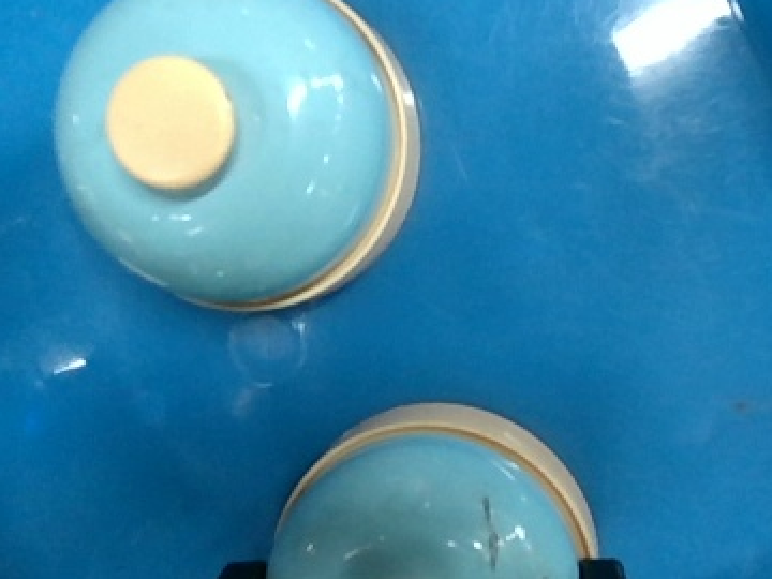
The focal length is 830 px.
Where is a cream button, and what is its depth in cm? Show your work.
Location: (168, 114)
Edges: (170, 56), (170, 189)
Size in the image = 189 - 56 = 133 px
Real size ≈ 2.0 cm
Depth = focal length × real size / size in the image = 830 × 2.0 / 133 = 12.5 cm
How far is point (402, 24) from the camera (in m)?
0.164
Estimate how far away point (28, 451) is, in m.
0.181
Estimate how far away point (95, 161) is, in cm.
13.4
